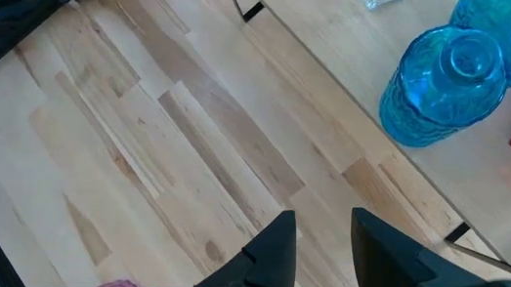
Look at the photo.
Query: How far ahead of the fingertips is the blue vase at column 447, row 88, measured along the gripper's pointing direction?
Result: 3 in.
Query: How far do I shift left or right to line up with the blue vase at column 447, row 88?
Result: 3 in right.
